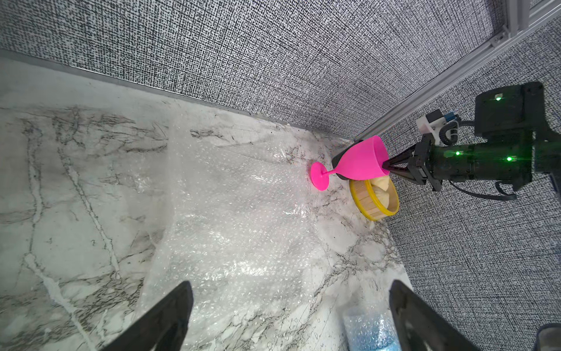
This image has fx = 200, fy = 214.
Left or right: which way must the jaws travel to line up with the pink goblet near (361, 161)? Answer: right
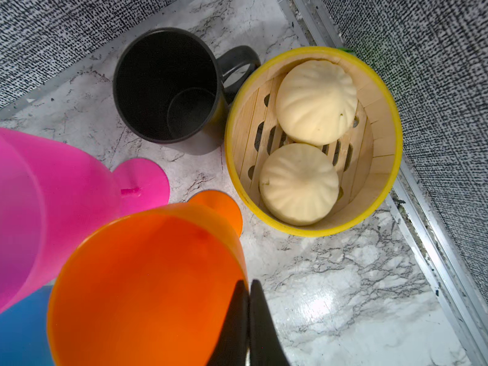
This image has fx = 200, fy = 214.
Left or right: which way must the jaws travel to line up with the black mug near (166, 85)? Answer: left
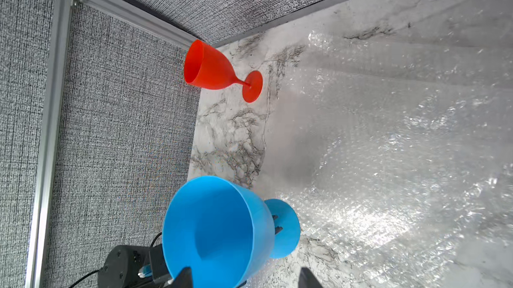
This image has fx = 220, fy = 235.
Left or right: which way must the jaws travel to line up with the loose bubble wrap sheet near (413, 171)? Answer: right
